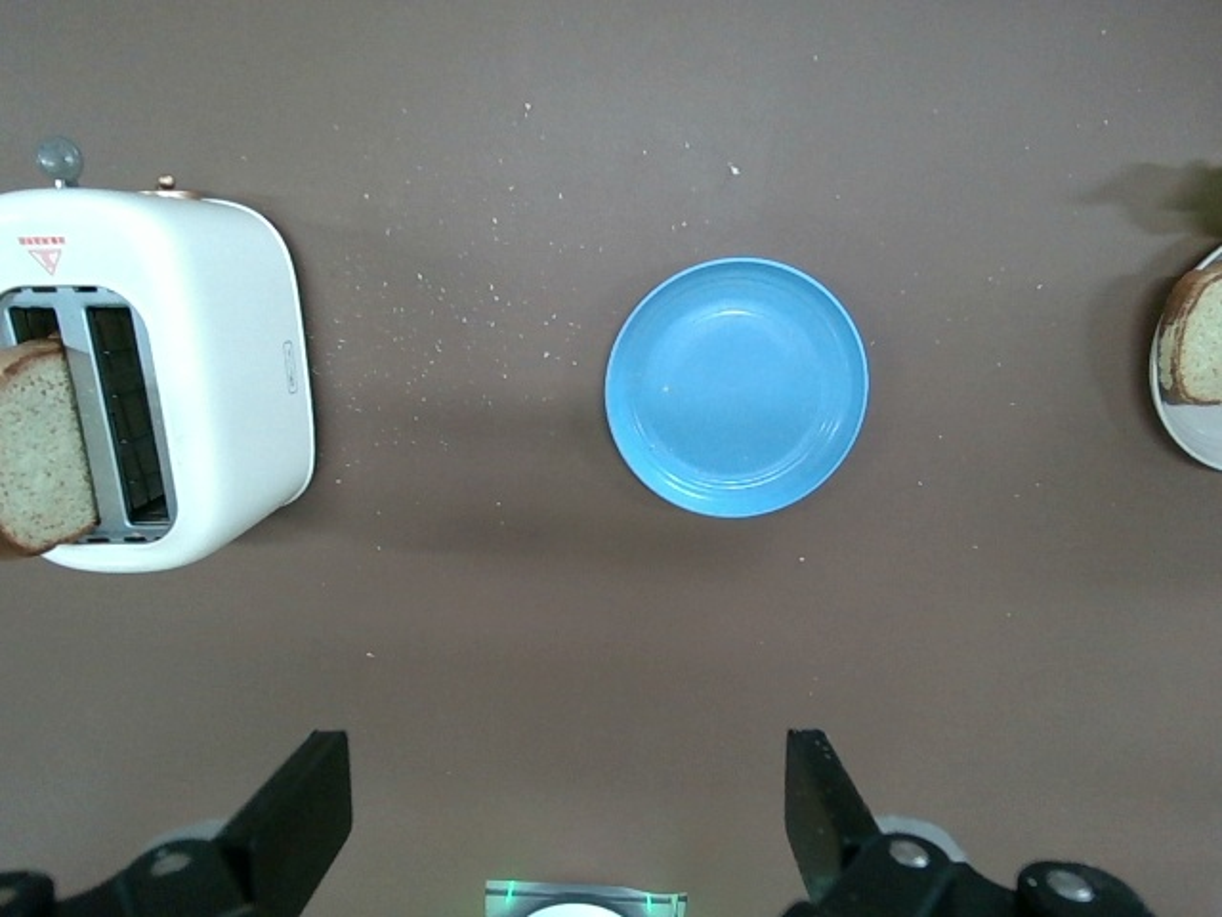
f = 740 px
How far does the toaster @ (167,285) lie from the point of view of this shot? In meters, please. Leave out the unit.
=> 0.402
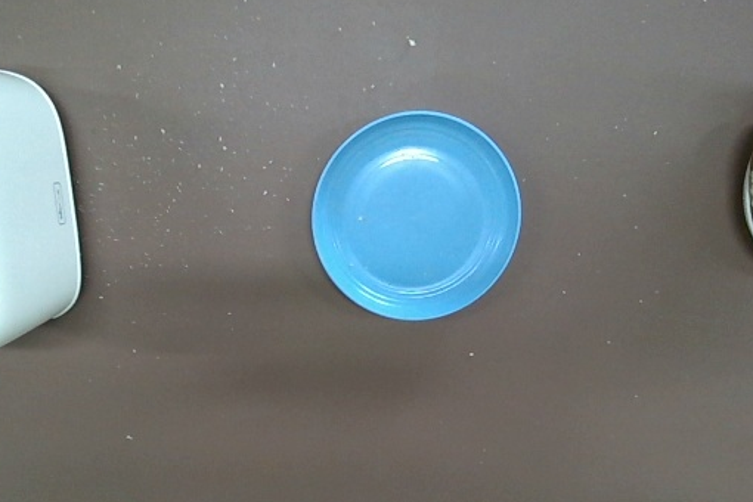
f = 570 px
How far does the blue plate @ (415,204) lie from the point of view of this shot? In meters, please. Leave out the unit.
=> 0.554
